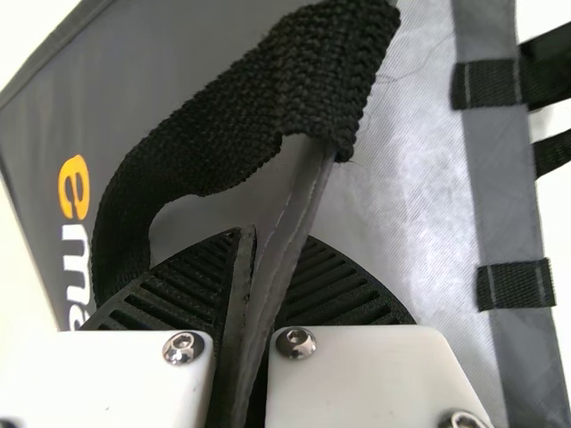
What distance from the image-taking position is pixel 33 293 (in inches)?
14.69

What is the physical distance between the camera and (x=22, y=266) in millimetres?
371
